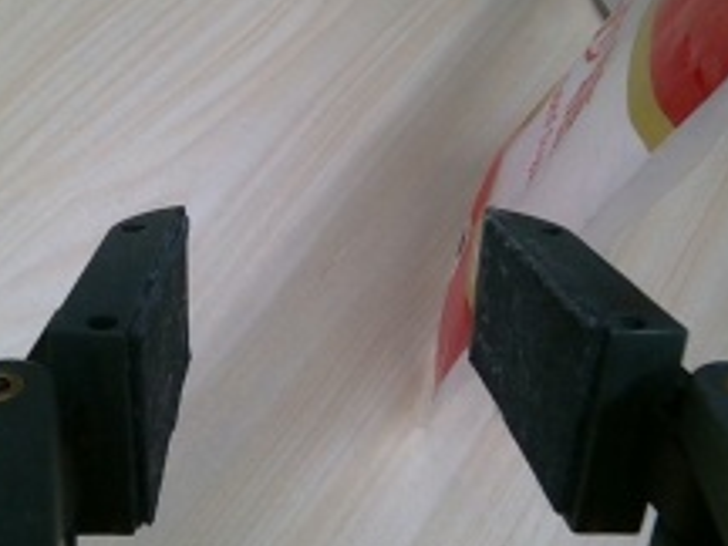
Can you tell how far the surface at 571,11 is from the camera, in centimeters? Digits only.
34.8
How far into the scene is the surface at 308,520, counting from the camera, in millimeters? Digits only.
216
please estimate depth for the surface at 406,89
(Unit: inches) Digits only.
12.0
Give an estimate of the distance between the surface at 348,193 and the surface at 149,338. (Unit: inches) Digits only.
7.7
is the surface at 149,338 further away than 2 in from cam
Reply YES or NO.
YES
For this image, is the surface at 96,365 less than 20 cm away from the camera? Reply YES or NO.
YES
